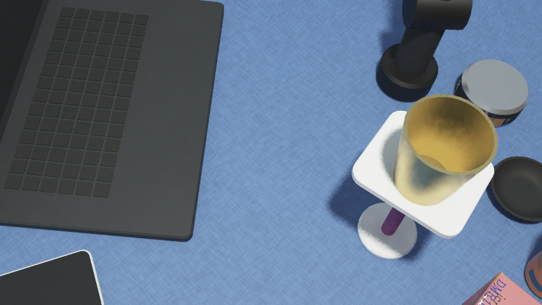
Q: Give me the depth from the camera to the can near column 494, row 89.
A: Looks like 74.5 cm.
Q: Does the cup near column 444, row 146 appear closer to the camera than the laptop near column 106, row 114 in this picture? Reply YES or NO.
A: YES.
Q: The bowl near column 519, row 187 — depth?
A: Maybe 71.3 cm.
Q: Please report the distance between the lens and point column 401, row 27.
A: Roughly 83.2 cm.
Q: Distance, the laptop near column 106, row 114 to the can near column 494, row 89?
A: It comes to 46.6 cm.
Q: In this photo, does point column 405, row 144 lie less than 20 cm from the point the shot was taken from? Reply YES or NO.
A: NO.
